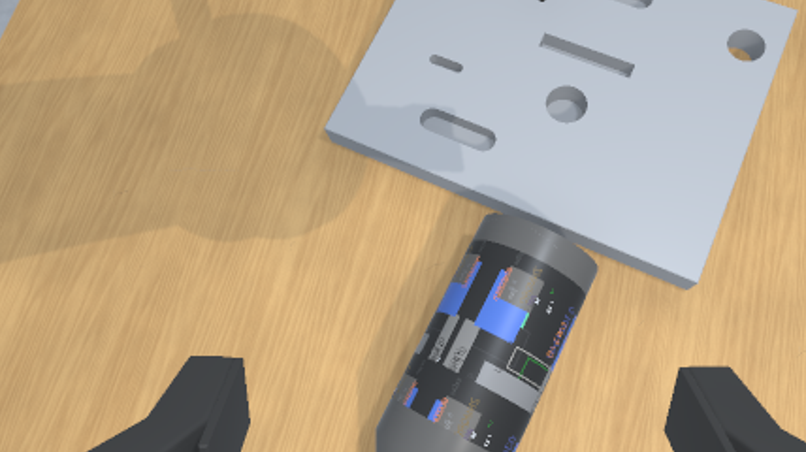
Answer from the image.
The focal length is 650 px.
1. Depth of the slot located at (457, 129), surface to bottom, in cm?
1.1
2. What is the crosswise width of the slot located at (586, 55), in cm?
0.9
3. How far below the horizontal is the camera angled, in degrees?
72
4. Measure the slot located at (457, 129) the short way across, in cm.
1.4
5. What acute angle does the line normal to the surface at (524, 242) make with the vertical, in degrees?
10
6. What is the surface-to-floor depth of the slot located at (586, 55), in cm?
1.2
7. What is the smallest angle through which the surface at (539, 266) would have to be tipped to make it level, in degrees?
10
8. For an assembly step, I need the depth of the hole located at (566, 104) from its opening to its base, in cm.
1.7
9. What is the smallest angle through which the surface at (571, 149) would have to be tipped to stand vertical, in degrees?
90
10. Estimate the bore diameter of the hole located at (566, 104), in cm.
2.3
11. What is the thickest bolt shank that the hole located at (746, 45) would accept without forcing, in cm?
2.1
